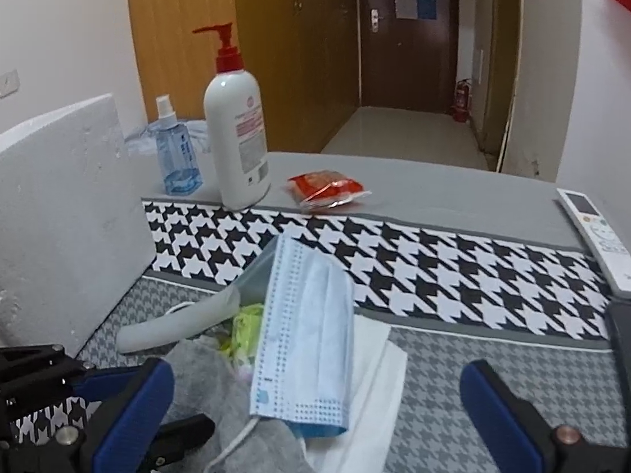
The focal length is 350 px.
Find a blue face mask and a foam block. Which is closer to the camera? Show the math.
Blue face mask: pixel (304, 357), depth ≈ 15.1 cm
Foam block: pixel (67, 246), depth ≈ 20.1 cm
Comparison: 15.1 < 20.1
Closer: blue face mask
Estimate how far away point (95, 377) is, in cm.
15.4
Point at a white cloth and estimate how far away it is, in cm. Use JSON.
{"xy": [348, 464], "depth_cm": 14.8}
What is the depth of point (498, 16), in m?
1.732
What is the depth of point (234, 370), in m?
0.158
